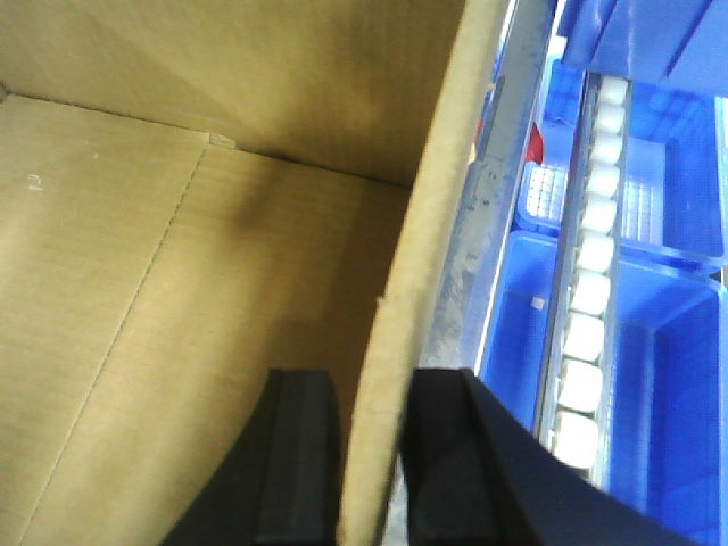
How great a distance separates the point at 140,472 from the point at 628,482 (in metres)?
0.836

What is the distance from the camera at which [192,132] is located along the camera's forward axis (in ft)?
1.082

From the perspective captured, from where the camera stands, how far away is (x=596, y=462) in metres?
0.358

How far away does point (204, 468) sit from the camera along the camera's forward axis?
0.266 meters

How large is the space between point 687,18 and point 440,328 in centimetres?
35.5

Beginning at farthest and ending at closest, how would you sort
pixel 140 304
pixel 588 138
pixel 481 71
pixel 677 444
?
pixel 677 444 → pixel 588 138 → pixel 140 304 → pixel 481 71

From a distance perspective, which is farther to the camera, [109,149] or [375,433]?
[109,149]

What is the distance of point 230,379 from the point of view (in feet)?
0.897

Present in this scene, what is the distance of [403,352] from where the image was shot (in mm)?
96

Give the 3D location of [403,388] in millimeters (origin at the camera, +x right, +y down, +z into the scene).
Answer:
(7, 23, 95)

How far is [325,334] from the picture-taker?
0.937 feet

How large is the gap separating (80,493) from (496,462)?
0.245 metres

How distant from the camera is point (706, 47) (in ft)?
1.574

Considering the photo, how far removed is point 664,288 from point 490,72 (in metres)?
0.863

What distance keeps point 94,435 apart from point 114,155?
0.508ft

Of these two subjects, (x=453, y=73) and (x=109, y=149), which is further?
(x=109, y=149)

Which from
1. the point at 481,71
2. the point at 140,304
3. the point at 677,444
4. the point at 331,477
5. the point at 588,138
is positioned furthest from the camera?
the point at 677,444

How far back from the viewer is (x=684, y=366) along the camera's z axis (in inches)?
34.59

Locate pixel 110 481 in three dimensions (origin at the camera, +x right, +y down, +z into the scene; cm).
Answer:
(-11.5, 10.4, 25.8)

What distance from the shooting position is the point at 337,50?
0.223 meters

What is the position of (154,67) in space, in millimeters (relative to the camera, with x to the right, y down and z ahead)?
(-105, -95, 285)

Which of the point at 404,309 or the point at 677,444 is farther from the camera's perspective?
the point at 677,444

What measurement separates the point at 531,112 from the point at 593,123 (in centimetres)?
5.2
